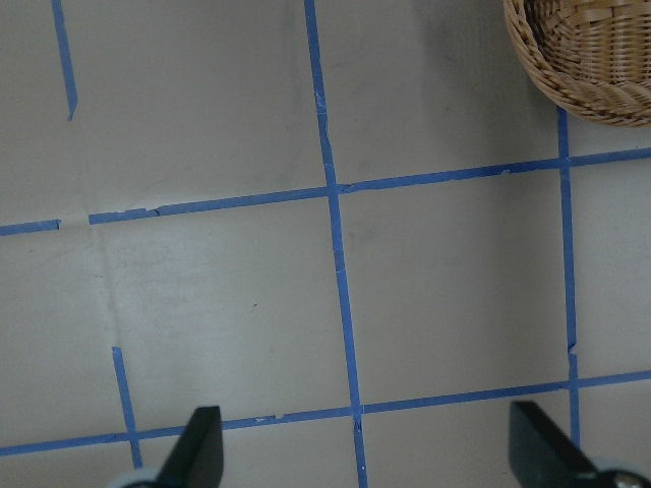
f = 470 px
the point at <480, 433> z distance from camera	20.1 in.
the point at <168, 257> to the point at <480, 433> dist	15.0 in.
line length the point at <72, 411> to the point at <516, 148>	21.0 in.
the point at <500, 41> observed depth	17.9 in.
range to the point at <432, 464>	20.3 in.
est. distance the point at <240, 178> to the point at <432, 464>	14.6 in.
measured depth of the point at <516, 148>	18.5 in.
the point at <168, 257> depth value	18.9 in.
